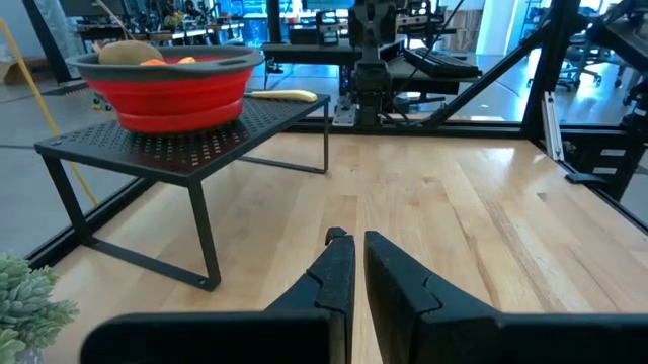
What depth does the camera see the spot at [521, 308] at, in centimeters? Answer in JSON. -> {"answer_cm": 31.8}
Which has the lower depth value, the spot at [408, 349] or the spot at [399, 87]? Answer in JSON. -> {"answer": "spot at [408, 349]"}
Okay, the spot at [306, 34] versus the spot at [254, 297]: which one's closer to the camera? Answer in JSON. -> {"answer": "spot at [254, 297]"}
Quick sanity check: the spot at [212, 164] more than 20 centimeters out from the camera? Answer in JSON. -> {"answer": true}
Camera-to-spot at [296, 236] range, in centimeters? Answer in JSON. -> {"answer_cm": 42.8}
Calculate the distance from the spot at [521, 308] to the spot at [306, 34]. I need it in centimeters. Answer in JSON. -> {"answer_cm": 119.4}
